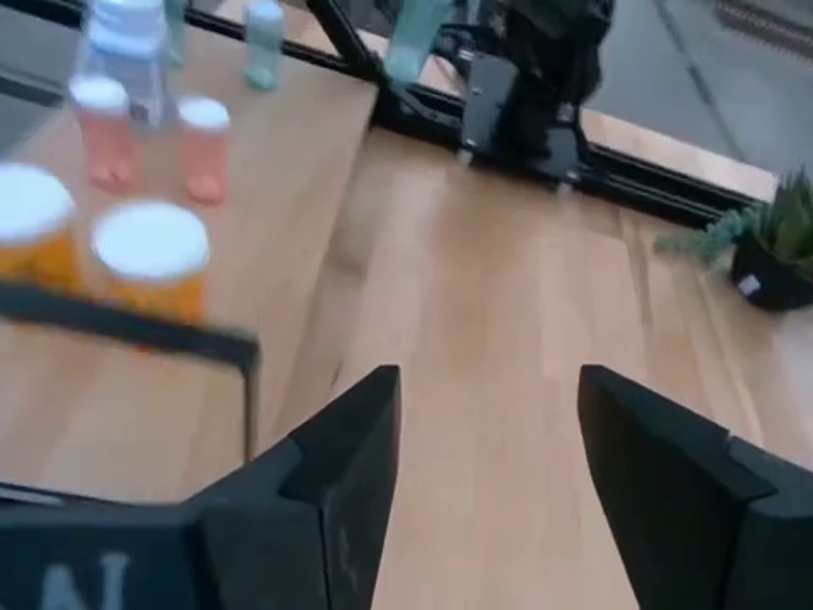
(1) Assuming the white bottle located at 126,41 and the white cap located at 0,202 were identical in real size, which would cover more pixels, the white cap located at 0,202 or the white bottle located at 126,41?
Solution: The white cap.
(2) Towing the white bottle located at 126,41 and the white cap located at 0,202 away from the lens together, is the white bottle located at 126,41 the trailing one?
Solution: No.
